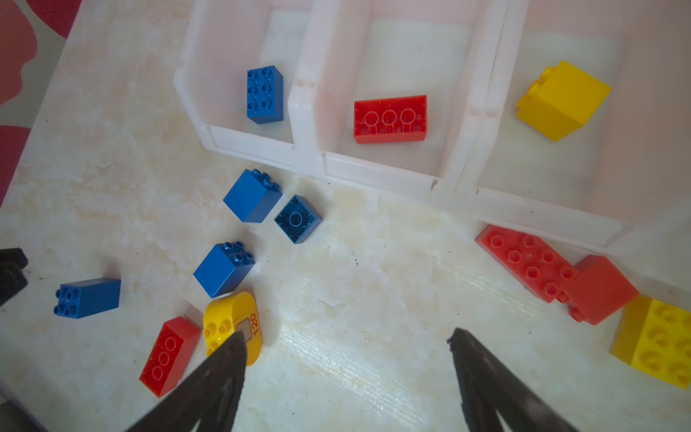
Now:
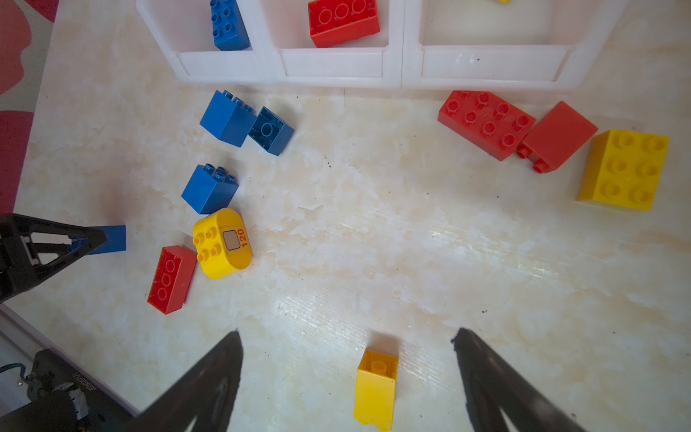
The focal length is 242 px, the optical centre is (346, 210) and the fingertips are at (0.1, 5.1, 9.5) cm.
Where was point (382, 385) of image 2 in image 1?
out of view
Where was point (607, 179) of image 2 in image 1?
[647, 350]
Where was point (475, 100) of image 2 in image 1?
[520, 241]
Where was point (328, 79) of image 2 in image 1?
[369, 188]
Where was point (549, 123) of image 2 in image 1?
[591, 278]
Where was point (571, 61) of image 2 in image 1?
[626, 238]
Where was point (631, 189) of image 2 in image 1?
[671, 367]
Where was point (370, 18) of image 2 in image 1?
[419, 133]
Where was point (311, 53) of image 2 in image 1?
[357, 163]
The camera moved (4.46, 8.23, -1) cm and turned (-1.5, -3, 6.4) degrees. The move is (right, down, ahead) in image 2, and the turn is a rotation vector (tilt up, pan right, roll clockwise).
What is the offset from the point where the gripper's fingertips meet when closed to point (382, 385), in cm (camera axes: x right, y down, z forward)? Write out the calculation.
In image 1: out of view, so can't triangulate
Depth by eye ≈ 19.4 cm
Right of the camera ≈ 2.9 cm
Down from the camera ≈ 13.1 cm
Offset = (right, down, depth) - fingertips = (2.9, 13.1, 19.4) - (0.1, 5.1, 9.5) = (2.8, 8.0, 9.9) cm
Between the fingers? no
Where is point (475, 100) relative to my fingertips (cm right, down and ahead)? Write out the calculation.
In image 1: (520, 241)
Lens distortion: small, but non-square pixels can throw off triangulation
Depth by eye ≈ 19.6 cm
Right of the camera ≈ 10.5 cm
Down from the camera ≈ -8.3 cm
Offset = (right, down, depth) - fingertips = (10.5, -8.3, 19.6) - (0.1, 5.1, 9.5) = (10.4, -13.4, 10.1) cm
Between the fingers? no
